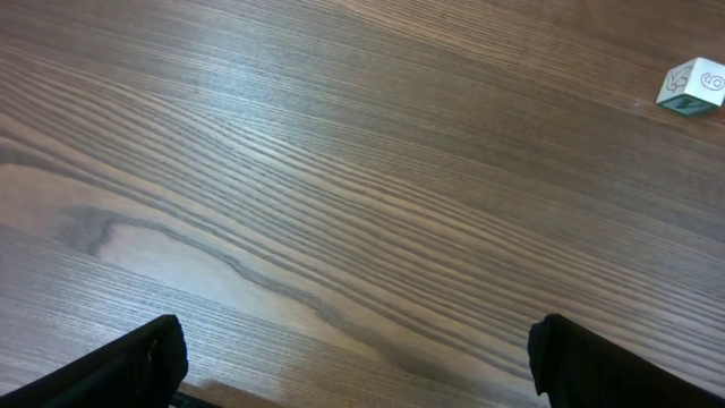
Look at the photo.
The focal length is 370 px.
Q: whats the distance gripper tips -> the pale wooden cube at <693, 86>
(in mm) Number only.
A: 335
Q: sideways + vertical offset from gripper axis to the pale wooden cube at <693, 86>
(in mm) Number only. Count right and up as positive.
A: [252, 31]
